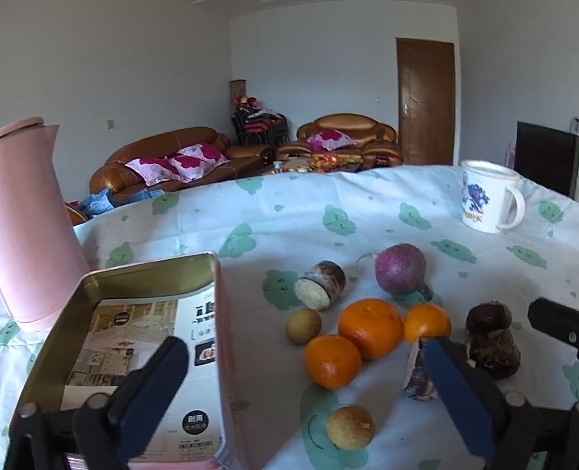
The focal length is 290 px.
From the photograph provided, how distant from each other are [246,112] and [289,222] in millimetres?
4104

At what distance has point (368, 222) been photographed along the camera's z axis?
1.374ft

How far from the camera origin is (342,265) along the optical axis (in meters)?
0.316

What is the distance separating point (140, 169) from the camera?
87.69 inches

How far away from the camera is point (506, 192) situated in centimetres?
32.9

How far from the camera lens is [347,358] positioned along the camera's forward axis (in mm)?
164

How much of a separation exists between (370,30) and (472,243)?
173.31 inches

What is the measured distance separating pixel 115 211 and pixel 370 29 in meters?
4.472

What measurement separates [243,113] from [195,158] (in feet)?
5.551

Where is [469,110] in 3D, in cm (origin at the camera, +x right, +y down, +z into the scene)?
(241.3, -176.9, 313.3)

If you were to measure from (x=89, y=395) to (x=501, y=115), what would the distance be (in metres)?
3.434

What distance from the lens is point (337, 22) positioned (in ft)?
11.297

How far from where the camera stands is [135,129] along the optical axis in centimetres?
264.3

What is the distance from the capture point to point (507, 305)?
21.9cm

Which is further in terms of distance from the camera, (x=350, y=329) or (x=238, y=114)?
(x=238, y=114)

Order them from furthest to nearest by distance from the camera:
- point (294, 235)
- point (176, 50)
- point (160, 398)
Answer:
1. point (176, 50)
2. point (294, 235)
3. point (160, 398)

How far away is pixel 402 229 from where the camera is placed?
39.4 cm

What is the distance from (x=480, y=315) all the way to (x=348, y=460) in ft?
0.475

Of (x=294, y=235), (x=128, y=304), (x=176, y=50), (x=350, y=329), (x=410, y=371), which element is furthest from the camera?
(x=176, y=50)

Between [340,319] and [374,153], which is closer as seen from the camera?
[340,319]

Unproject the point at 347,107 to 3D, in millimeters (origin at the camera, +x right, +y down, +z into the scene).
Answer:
(832, -1909, 3951)

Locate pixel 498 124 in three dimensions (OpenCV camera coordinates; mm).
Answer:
(2197, -1244, 2320)

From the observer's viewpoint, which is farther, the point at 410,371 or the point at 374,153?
the point at 374,153
